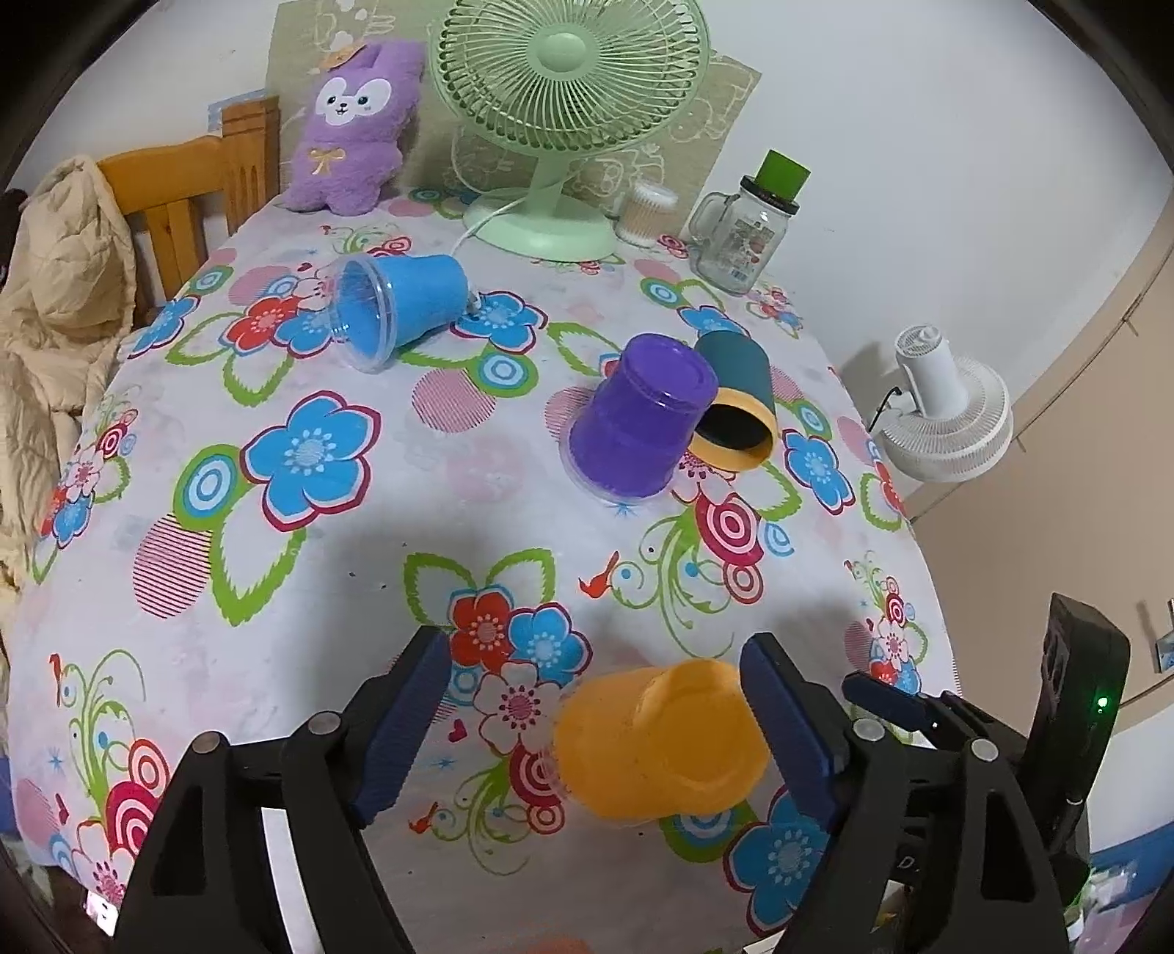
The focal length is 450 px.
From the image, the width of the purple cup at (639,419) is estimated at 2 inches.
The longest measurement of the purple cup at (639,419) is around 4 inches.
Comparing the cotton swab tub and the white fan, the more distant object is the white fan.
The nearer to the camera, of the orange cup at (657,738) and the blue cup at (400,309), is the orange cup.
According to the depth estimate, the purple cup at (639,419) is 9 inches from the camera.
